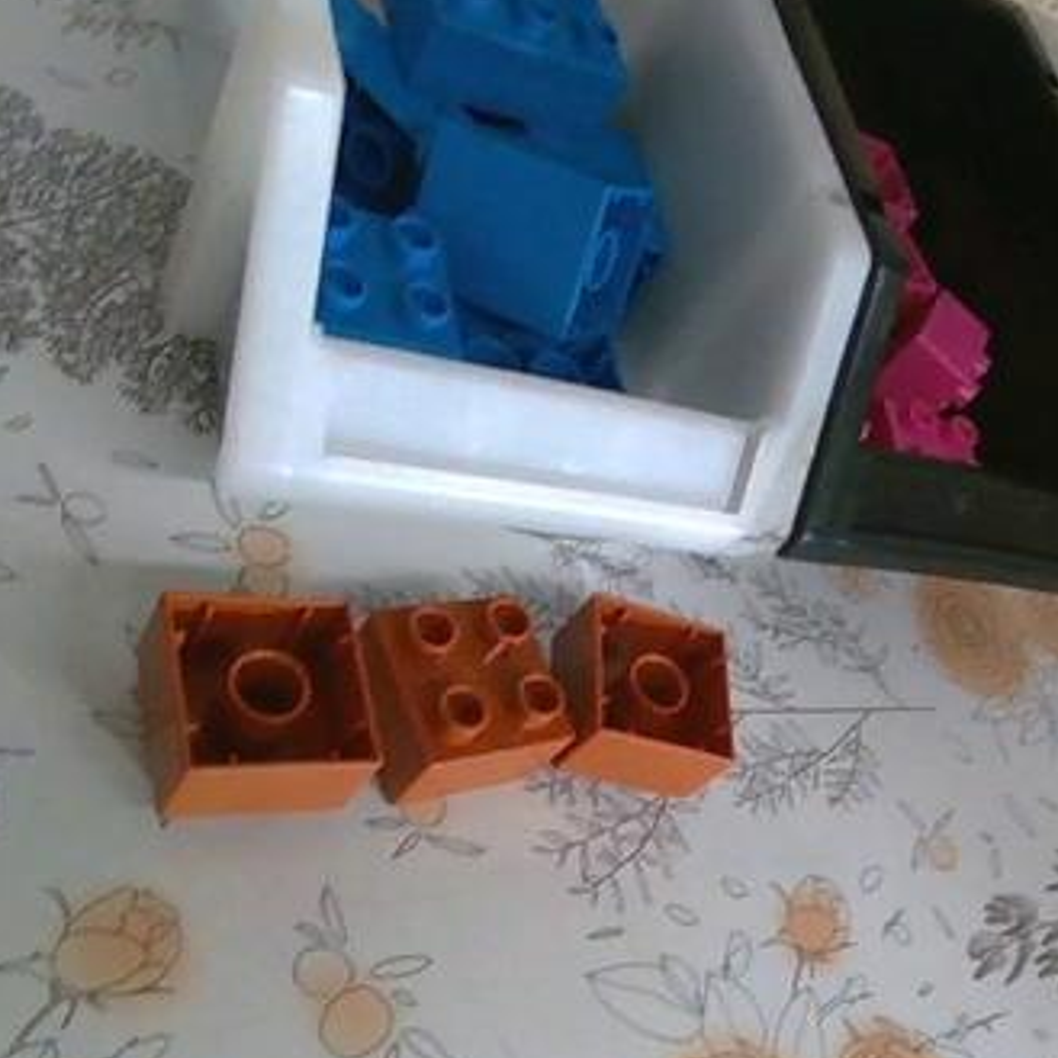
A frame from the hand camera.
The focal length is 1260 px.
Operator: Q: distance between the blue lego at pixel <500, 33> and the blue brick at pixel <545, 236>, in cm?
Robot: 5.5 cm.
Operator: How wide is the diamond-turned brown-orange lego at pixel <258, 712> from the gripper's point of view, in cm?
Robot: 3.5 cm.
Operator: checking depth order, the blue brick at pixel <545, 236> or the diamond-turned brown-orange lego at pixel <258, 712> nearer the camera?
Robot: The diamond-turned brown-orange lego.
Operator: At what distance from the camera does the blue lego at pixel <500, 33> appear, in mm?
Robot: 266 mm.
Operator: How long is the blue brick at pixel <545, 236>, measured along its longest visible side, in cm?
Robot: 4.7 cm.
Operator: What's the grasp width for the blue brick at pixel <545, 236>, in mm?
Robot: 32 mm.
